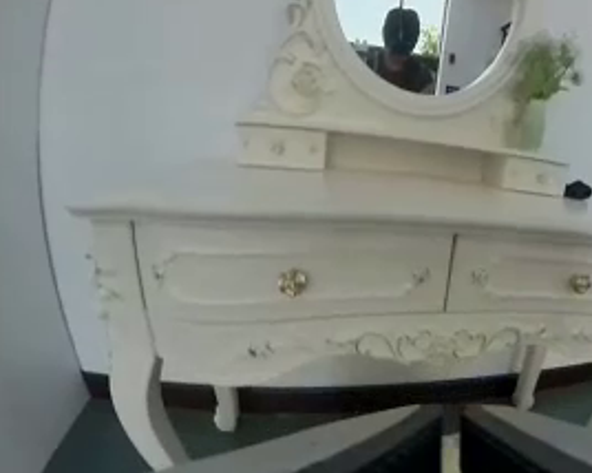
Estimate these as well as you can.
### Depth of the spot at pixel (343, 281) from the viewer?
About 411mm.

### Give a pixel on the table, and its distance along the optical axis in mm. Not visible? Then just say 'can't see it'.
(383, 279), 408mm

